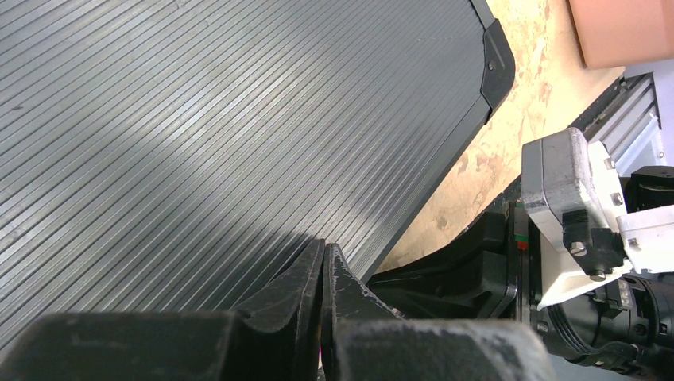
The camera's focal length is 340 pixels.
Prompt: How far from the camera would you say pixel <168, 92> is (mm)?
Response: Roughly 122 mm from the viewpoint.

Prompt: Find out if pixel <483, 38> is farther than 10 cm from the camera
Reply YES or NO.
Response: YES

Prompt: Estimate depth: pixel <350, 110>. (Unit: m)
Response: I'd estimate 0.160 m.

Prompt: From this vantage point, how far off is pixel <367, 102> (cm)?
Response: 16.5 cm.

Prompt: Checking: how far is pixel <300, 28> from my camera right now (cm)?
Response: Roughly 14.7 cm.

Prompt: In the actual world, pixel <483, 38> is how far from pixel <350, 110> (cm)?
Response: Roughly 10.7 cm in a straight line.

